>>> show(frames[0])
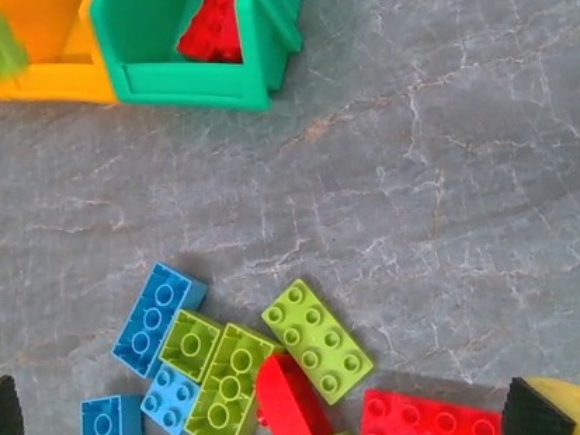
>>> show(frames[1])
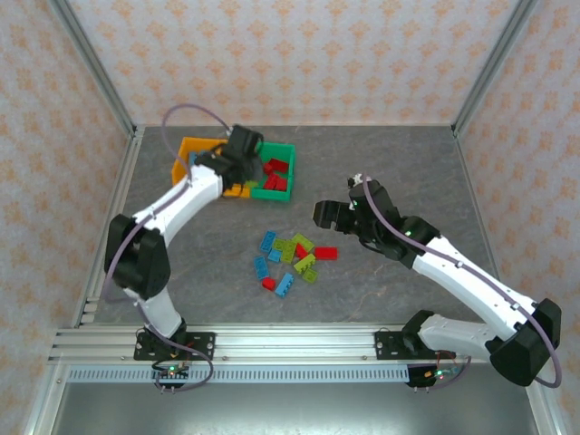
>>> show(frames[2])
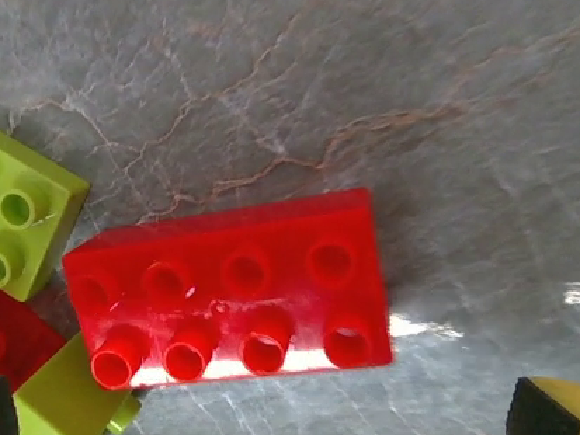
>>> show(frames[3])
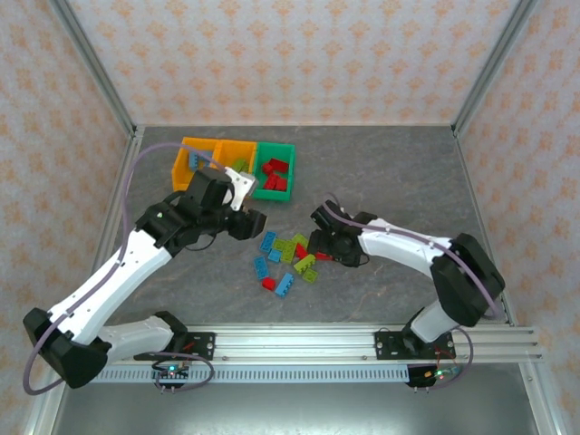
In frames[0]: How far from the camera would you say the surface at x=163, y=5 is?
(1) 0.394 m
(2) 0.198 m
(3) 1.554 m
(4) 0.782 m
(1) 0.394 m
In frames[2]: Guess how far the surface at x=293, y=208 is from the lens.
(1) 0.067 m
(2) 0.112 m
(2) 0.112 m
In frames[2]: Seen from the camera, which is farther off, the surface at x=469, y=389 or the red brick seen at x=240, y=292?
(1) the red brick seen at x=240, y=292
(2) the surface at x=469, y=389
(2) the surface at x=469, y=389
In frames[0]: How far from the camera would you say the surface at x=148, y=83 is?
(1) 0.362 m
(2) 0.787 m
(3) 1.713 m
(1) 0.362 m
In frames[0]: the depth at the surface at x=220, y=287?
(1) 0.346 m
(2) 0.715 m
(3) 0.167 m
(1) 0.346 m
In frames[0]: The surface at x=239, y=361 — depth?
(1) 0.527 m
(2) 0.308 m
(2) 0.308 m
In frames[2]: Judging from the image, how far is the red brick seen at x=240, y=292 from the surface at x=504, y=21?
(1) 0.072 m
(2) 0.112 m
(1) 0.072 m
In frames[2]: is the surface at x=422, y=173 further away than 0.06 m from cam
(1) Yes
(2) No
(1) Yes
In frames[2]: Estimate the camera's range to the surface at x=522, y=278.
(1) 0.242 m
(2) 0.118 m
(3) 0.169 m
(2) 0.118 m
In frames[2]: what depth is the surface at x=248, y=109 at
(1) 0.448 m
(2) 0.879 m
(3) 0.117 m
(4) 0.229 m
(3) 0.117 m
